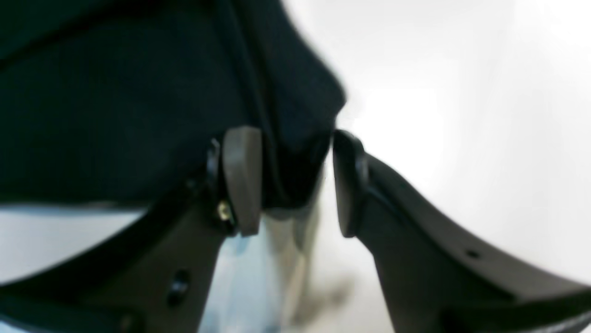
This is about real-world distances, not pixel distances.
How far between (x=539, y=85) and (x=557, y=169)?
0.166 ft

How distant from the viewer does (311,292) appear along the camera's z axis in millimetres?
126

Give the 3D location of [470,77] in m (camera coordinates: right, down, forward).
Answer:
(0.097, -0.050, 0.140)

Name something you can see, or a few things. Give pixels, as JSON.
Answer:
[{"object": "T-shirt", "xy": [115, 115]}]

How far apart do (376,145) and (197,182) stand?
3.56 inches

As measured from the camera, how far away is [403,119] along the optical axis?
0.13 metres

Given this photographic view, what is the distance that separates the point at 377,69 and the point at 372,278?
4.26 inches

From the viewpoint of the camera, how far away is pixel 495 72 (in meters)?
0.14

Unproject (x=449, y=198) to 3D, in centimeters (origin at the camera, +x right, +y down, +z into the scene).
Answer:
(8.3, 1.7, 13.7)

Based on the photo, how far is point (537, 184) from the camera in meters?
0.15

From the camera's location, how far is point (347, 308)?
0.420 ft

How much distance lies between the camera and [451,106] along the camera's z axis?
0.14 metres

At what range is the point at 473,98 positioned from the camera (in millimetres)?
140

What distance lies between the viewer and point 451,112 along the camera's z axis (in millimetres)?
138

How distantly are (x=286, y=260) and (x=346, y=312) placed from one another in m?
0.04
